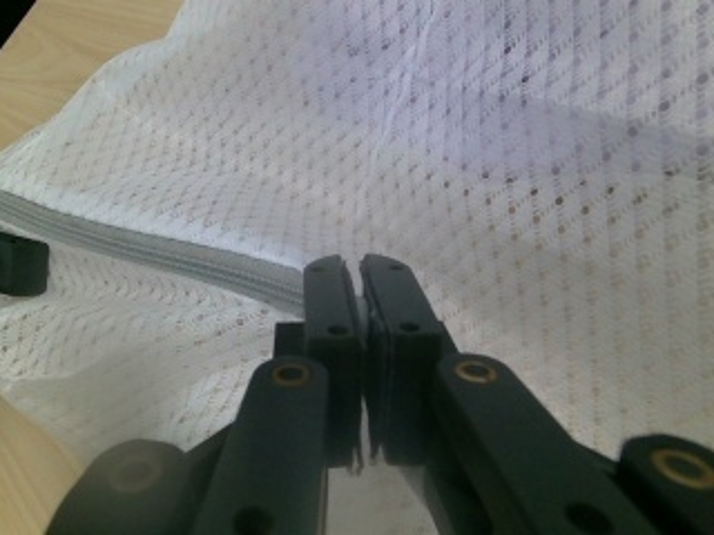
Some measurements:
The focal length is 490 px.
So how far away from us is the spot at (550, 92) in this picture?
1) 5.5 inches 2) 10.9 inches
1) 5.5 inches
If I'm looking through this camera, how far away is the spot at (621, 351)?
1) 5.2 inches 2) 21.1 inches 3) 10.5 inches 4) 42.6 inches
1) 5.2 inches
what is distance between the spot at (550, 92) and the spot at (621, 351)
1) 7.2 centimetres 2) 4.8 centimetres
1) 7.2 centimetres
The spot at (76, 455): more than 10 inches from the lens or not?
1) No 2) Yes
1) No
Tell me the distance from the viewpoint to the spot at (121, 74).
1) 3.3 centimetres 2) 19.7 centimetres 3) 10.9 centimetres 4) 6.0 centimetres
2) 19.7 centimetres
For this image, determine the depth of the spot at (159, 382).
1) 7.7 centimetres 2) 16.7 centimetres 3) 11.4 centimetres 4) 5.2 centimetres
2) 16.7 centimetres
